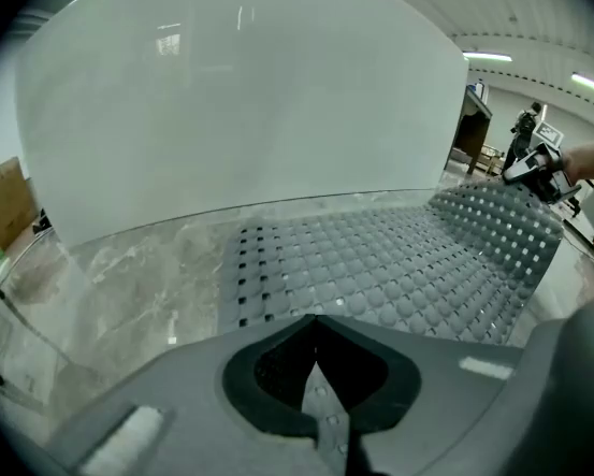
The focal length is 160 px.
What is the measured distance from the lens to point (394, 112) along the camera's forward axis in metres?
0.319

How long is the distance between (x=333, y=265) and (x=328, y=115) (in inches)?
12.41

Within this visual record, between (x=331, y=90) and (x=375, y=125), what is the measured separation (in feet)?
0.481

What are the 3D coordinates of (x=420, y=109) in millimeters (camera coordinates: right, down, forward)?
(354, -386, 322)

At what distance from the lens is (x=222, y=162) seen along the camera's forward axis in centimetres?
30.3

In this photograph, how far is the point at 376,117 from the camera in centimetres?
32.2

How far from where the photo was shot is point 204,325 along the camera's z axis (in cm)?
16.2

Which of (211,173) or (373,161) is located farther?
(373,161)

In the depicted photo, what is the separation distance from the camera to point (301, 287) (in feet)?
0.648

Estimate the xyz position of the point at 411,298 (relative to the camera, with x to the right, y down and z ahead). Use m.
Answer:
(0.151, 0.080, 0.176)

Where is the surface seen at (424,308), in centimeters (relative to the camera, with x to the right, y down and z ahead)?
(16.2, 9.2, 16.2)

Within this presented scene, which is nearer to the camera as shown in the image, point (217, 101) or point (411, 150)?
point (217, 101)

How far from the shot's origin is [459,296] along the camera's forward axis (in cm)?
16.7

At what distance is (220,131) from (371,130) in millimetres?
347

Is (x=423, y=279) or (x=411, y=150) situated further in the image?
(x=411, y=150)

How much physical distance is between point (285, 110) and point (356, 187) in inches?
10.98

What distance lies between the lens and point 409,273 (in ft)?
0.688

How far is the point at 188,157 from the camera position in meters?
0.273

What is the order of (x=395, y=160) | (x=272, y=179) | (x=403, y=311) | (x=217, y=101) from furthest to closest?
(x=395, y=160) > (x=272, y=179) > (x=217, y=101) > (x=403, y=311)

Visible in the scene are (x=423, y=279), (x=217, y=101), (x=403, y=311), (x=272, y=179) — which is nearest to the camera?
(x=403, y=311)

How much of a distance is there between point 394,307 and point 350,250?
0.361ft

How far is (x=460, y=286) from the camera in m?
0.180

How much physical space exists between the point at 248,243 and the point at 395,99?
0.494 metres
